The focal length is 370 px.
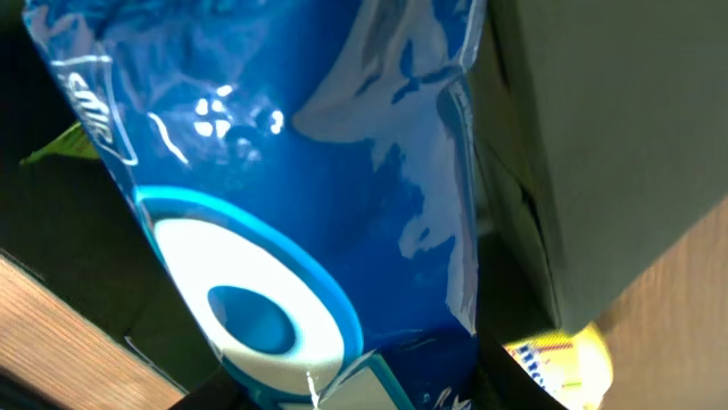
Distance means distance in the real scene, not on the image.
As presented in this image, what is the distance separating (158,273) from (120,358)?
0.169 m

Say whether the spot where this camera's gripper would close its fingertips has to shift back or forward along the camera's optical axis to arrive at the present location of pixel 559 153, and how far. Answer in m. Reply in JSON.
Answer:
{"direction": "forward", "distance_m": 0.022}

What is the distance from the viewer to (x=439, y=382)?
0.216ft

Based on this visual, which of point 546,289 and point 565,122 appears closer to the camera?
point 565,122

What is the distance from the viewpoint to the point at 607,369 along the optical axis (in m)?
0.231

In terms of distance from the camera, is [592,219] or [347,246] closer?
[347,246]

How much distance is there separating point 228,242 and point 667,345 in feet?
1.270

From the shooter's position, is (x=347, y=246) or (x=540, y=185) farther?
(x=540, y=185)

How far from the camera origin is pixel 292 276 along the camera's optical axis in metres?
0.053

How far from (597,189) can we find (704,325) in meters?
0.264

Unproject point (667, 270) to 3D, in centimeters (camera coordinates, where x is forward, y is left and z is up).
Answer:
(25.7, -21.1, -4.6)

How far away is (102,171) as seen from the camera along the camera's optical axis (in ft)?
0.574

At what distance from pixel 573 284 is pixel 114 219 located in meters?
0.206

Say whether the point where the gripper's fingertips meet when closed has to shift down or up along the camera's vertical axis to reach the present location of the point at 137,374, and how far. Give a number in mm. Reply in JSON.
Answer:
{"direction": "down", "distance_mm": 107}

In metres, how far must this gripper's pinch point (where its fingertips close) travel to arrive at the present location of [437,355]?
0.034

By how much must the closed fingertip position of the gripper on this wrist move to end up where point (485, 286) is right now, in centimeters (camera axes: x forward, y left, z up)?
(9.9, -6.3, -0.9)

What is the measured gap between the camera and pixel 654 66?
0.406ft

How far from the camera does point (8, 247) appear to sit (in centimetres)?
13.1

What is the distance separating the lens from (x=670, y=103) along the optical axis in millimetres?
135

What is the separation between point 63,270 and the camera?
0.479 ft

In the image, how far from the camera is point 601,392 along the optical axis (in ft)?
0.766

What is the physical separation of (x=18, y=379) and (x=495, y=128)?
41.2 cm

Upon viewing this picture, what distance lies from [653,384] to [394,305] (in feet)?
1.344

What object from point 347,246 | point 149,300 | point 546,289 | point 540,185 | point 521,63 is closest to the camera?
point 347,246

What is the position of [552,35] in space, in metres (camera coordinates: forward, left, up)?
(0.100, -0.051, 0.046)

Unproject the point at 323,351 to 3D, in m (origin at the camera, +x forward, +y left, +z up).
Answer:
(0.058, 0.007, -0.023)

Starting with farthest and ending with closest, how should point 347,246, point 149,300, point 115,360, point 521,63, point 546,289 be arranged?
point 115,360 > point 149,300 > point 546,289 > point 521,63 > point 347,246
